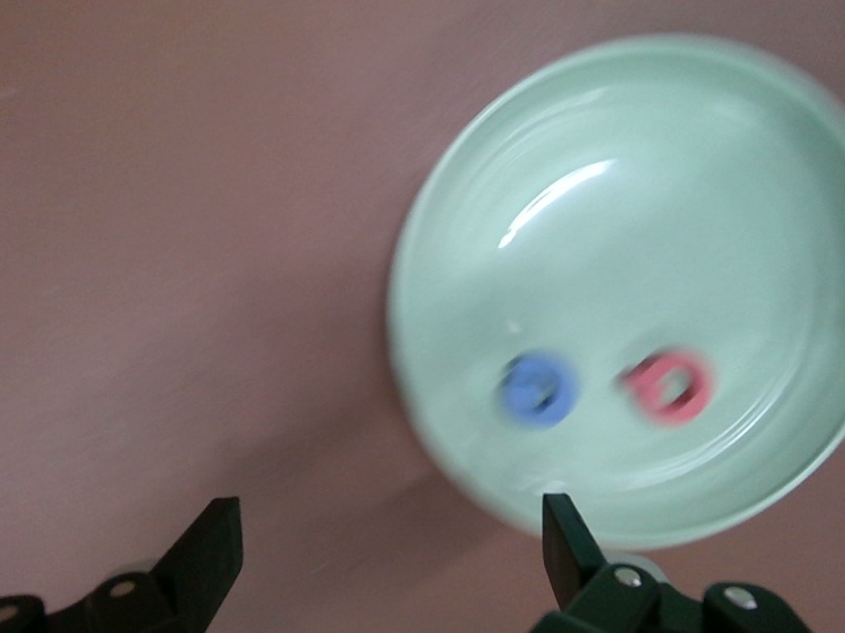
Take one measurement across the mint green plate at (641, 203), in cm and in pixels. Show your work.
Real span ≈ 19.9 cm
Opposite edges: (617, 42), (617, 546)
Span in pixels = 546 − 42 = 504 px
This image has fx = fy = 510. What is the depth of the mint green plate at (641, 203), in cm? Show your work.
Distance = focal length × real span / span in pixels = 510 × 19.9 / 504 = 20.1 cm
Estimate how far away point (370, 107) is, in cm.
20.9
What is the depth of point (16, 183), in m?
0.211
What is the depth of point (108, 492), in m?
0.231
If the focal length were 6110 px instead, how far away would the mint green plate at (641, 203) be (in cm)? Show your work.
Distance = focal length × real span / span in pixels = 6110 × 19.9 / 504 = 241.2 cm
